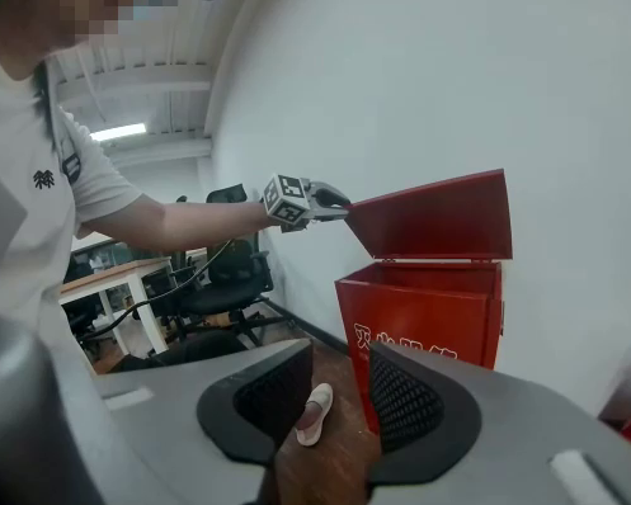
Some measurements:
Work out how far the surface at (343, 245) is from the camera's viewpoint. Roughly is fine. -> The camera is 71 cm from the surface at (343, 245).
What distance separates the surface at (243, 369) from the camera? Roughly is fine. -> Looks like 7 cm.
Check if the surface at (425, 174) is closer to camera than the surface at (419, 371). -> No.
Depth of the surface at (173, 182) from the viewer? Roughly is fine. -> I'd estimate 265 cm.
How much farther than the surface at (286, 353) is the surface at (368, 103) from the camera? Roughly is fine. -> Close to 40 cm.
